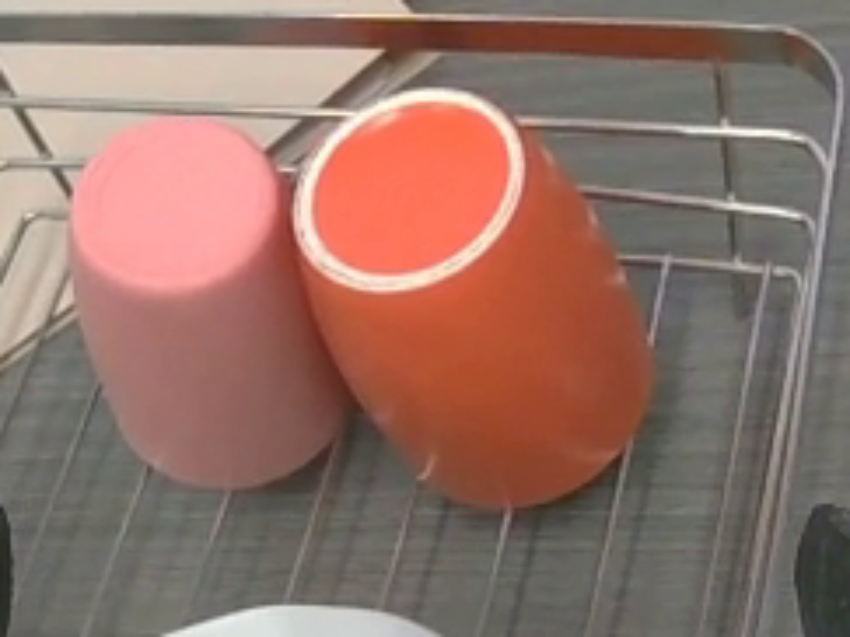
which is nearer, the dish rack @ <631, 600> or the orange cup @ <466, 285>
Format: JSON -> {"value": "orange cup"}
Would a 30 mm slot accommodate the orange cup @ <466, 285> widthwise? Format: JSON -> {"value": false}
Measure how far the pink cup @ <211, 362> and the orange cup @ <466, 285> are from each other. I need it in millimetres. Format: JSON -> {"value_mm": 83}
